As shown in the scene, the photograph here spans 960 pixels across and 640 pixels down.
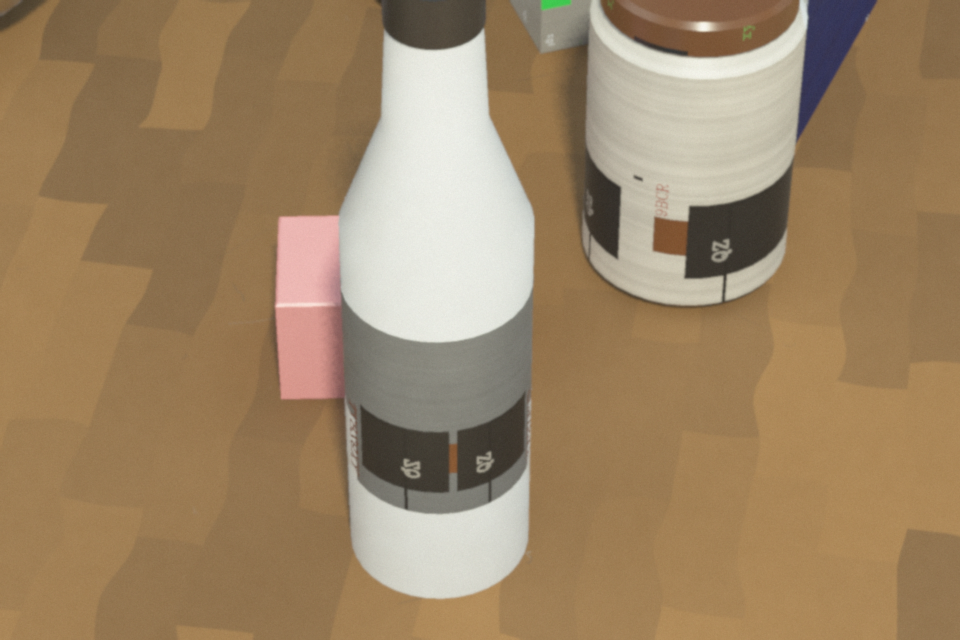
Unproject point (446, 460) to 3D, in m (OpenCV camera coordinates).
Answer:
(-0.011, 0.044, 0.907)

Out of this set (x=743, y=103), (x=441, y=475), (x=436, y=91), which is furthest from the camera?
(x=743, y=103)

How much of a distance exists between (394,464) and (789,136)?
0.682 ft

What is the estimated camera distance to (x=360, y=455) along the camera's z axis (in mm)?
924

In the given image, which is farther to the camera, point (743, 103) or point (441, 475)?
point (743, 103)

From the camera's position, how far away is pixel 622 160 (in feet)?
3.34

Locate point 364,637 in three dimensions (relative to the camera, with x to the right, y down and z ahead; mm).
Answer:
(-38, 104, 938)

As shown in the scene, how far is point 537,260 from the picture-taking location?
1.08 meters

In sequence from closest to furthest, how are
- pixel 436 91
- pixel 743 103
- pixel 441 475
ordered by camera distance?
pixel 436 91 < pixel 441 475 < pixel 743 103

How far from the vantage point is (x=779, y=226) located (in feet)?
3.44

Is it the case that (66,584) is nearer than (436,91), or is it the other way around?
(436,91)

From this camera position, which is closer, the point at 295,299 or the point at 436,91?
the point at 436,91

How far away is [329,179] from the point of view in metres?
1.11

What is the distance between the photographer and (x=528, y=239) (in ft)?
2.86

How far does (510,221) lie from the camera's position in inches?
33.98

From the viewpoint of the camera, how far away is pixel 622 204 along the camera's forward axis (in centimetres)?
103.0

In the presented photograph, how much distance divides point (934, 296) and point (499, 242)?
259 millimetres

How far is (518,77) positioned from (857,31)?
0.14 metres

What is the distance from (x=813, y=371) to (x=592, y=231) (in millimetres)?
97

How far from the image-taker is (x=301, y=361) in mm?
1008

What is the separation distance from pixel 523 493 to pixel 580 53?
0.28m

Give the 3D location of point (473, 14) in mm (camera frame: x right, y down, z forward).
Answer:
(-2, -87, 816)

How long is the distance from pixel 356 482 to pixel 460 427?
0.06 meters
